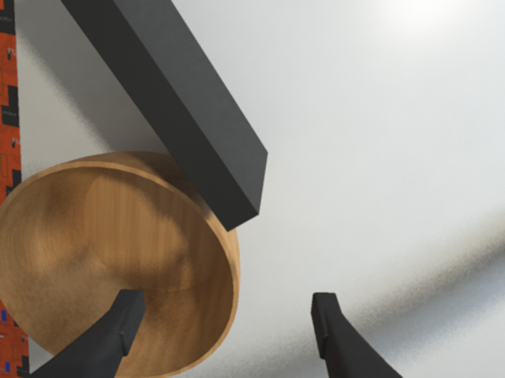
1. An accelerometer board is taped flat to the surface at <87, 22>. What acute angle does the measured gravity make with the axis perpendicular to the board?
0°
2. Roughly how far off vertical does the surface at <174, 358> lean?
4°
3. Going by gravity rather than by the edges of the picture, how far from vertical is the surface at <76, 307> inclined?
9°
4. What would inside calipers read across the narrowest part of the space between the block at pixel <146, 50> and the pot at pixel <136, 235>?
0.02m
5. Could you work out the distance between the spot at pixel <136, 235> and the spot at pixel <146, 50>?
0.25m
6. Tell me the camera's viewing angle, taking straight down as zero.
20°
